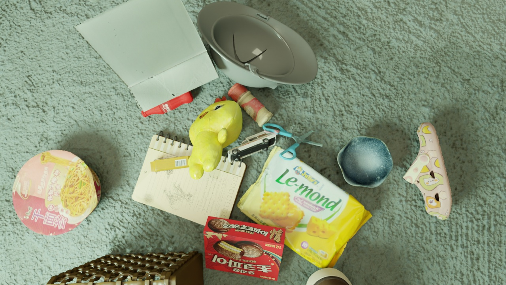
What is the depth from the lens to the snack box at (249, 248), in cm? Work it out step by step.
Edges: (204, 240), (282, 254)
Physical size parallel to the image plane ~ 16.0 cm
Apparent size = sqrt((282 - 204)**2 + (254 - 240)**2) = 79 px
Focal length ~ 360 px
Depth = focal length * physical size / apparent size = 360 * 16.0 / 79 = 72.9 cm
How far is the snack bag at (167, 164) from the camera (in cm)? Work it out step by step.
Edges: (150, 166), (188, 161)
Physical size parallel to the image plane ~ 8.2 cm
Apparent size = sqrt((188 - 150)**2 + (166 - 161)**2) = 38 px
Depth = focal length * physical size / apparent size = 360 * 8.2 / 38 = 77.7 cm
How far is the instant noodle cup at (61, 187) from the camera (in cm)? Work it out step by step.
Edges: (12, 192), (100, 192)
Physical size parallel to the image plane ~ 19.4 cm
Apparent size = 100 - 12 = 88 px
Depth = focal length * physical size / apparent size = 360 * 19.4 / 88 = 79.4 cm
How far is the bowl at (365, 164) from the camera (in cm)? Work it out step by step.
Edges: (337, 160), (392, 160)
Physical size parallel to the image plane ~ 11.7 cm
Apparent size = 392 - 337 = 55 px
Depth = focal length * physical size / apparent size = 360 * 11.7 / 55 = 76.6 cm
